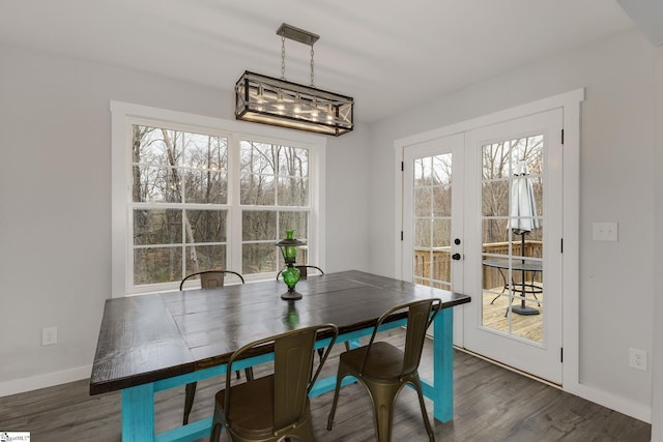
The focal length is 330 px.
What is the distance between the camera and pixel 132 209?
293cm

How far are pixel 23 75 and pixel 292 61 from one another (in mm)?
2007

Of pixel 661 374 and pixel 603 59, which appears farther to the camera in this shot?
pixel 603 59

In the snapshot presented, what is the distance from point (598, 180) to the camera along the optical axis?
7.64ft

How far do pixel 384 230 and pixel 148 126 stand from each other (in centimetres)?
277

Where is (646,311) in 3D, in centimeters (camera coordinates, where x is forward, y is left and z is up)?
(212, -202, -58)

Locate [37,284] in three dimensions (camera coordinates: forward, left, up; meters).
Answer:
(2.53, 2.24, -0.48)

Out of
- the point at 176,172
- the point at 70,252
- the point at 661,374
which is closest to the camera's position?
the point at 661,374

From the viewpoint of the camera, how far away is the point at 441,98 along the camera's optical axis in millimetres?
3428

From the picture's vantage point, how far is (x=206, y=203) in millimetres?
3252

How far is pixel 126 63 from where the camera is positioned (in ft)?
8.91

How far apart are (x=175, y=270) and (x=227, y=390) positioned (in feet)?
6.84

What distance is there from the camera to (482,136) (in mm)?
3080

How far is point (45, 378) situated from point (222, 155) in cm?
230

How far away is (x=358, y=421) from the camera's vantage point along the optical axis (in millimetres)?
2107

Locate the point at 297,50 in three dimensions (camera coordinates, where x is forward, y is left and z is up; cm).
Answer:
(252, 26, 130)

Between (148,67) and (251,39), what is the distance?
106 centimetres

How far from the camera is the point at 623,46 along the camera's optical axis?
7.30 ft

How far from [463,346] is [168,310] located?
8.92ft

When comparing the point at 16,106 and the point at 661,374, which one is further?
the point at 16,106

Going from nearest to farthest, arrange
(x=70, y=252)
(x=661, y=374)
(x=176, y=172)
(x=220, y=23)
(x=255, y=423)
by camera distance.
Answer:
(x=255, y=423) → (x=661, y=374) → (x=220, y=23) → (x=70, y=252) → (x=176, y=172)

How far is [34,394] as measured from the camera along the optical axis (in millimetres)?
2428
